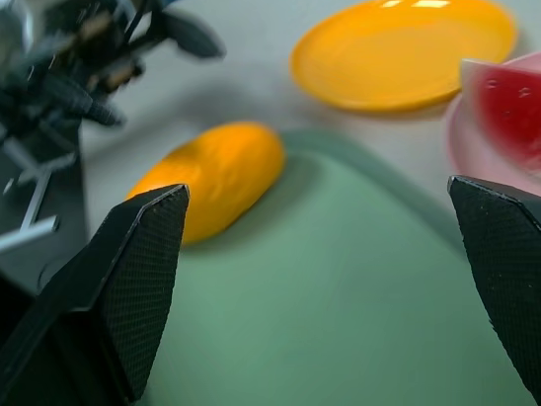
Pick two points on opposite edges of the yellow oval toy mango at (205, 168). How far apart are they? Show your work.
True span ≈ 5.6 cm
Edge pixels: (182, 145), (246, 210)
Span in the image = √((246 - 182)² + (210 - 145)²) = 91 px
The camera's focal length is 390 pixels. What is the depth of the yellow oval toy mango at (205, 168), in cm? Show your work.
Depth = focal length × true span / span in the image = 390 × 5.6 / 91 = 24.0 cm
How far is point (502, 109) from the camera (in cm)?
22.0
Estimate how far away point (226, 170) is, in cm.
22.9
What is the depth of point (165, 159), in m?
0.24
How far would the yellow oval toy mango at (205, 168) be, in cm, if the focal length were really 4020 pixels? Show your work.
Depth = focal length × true span / span in the image = 4020 × 5.6 / 91 = 247.4 cm
